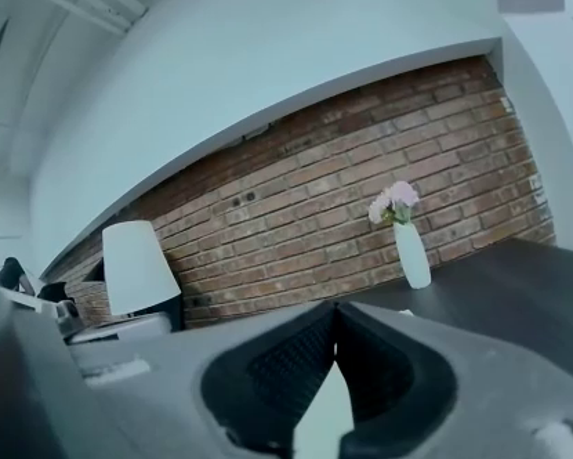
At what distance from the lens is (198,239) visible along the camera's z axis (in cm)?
97.6

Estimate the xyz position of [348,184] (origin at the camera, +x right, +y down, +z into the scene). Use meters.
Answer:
(0.212, -0.154, 0.684)

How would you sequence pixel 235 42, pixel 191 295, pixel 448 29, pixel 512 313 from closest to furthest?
1. pixel 512 313
2. pixel 448 29
3. pixel 235 42
4. pixel 191 295

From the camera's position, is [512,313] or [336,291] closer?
[512,313]

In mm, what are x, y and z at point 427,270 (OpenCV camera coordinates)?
(389, 129, 505)

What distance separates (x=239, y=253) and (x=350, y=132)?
648mm

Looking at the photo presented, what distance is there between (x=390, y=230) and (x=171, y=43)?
1415 millimetres

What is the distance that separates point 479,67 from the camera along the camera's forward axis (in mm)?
418

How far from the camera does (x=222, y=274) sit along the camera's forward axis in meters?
0.94

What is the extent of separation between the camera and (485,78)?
419mm

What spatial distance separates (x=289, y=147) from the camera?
758mm

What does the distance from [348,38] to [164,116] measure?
2.768ft

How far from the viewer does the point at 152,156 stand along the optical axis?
88.4 cm

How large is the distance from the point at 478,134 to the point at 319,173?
0.60 m

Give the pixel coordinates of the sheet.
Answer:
[322, 436]

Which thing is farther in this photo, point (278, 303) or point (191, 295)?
point (191, 295)

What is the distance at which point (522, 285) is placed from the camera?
0.864 feet

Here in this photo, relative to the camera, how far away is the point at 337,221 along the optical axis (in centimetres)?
71.4
